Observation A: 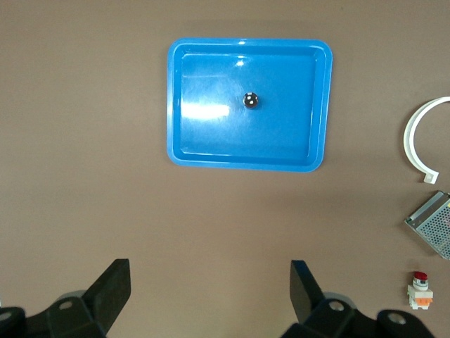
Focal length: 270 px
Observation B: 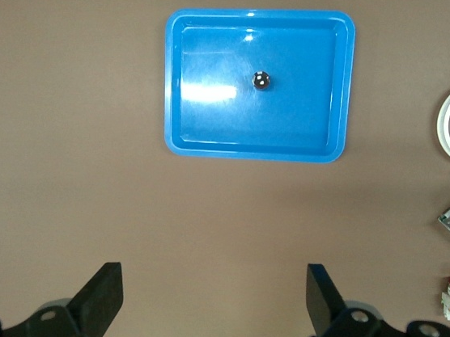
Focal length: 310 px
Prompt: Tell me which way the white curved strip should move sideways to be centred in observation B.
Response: left

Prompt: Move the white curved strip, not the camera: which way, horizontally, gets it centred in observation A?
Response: left

